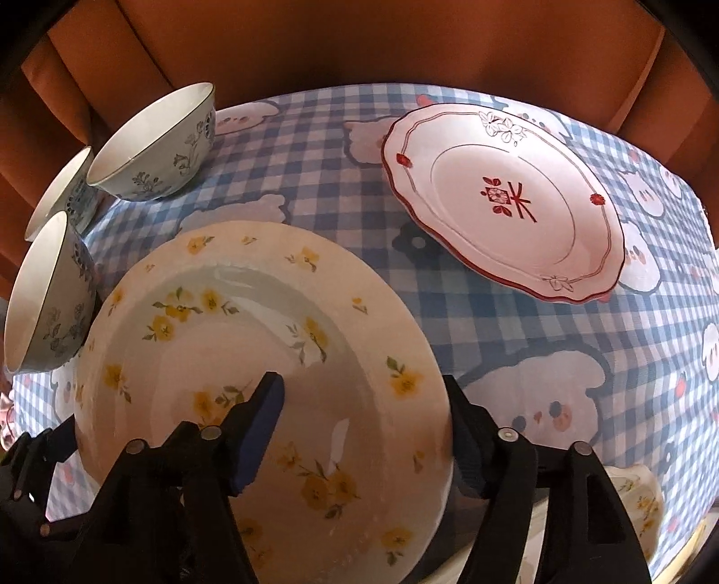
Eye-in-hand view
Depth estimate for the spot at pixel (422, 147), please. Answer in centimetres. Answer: 16.0 centimetres
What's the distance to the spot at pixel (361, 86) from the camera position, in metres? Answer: 0.228 metres
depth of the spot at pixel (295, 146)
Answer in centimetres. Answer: 19.9 centimetres
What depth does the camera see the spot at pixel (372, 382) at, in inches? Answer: 3.8 inches
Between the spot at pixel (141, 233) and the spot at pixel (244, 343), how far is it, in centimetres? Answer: 15.9 centimetres
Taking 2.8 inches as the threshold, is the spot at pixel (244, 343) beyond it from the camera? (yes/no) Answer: yes
